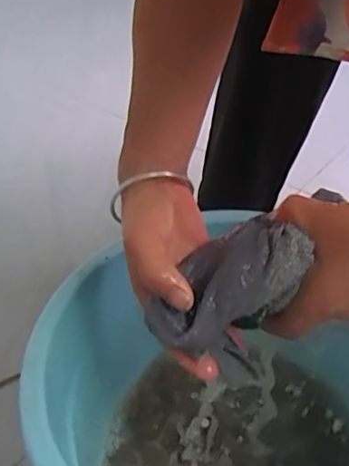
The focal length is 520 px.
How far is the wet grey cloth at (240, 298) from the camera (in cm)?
35.3
